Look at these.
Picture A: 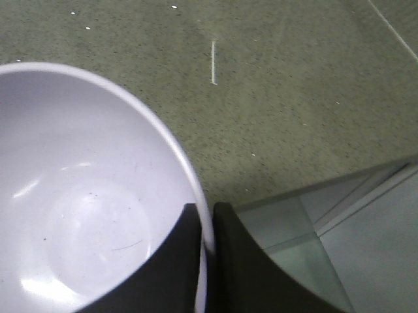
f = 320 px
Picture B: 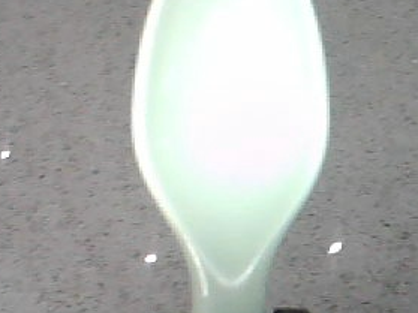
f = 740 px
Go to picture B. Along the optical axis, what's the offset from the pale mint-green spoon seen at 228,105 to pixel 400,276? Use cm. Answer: about 27.3 cm
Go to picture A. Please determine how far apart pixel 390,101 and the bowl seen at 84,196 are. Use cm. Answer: about 46.6 cm
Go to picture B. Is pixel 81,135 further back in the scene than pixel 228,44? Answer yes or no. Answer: yes
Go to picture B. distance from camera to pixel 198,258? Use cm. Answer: about 12.5 cm
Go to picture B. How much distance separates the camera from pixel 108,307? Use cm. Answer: about 40.8 cm
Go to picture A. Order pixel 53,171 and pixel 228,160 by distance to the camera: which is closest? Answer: pixel 53,171
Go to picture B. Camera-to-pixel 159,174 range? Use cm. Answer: about 13.2 cm
